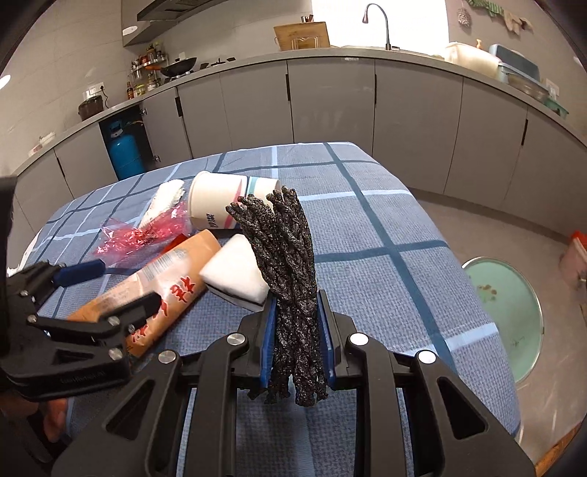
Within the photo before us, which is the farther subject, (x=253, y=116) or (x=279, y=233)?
(x=253, y=116)

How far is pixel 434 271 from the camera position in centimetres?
17.6

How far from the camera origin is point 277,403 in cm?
11.1

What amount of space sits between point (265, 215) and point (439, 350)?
148mm

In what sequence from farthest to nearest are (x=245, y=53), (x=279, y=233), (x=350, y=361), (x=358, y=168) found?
(x=245, y=53) → (x=358, y=168) → (x=279, y=233) → (x=350, y=361)

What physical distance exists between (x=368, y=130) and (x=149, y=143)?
1.715 meters

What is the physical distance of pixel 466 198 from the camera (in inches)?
37.99

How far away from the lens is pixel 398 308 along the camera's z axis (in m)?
0.156

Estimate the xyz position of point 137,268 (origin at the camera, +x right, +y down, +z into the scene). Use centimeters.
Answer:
(-17.6, 3.0, 21.1)

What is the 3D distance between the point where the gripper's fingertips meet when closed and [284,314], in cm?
2.4

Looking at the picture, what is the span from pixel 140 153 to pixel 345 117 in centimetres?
170.5

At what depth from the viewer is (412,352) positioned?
126 mm

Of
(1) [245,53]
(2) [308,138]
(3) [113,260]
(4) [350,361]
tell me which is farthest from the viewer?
(1) [245,53]

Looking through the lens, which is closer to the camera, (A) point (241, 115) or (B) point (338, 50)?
(B) point (338, 50)

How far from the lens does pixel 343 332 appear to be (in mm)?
82

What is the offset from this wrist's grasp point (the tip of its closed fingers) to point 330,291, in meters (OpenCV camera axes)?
(0.028, 0.003, 0.048)

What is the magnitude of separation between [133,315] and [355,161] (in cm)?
36.8

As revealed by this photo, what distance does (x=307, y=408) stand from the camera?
0.355 ft

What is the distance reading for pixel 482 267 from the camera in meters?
0.284

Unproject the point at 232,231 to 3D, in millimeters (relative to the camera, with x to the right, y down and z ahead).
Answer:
(-67, -11, 242)

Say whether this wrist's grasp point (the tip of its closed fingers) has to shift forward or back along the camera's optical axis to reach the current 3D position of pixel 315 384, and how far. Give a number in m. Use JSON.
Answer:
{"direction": "back", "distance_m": 0.039}

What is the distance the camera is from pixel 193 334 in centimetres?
15.3

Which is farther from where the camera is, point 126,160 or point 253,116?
point 126,160

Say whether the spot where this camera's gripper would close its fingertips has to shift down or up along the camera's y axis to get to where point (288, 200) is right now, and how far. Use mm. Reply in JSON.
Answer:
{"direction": "up", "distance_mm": 59}

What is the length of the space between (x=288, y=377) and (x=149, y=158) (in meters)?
2.169

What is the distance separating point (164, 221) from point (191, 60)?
184.0 cm

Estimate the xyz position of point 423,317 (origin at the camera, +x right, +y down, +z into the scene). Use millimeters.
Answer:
(98, 58, 145)
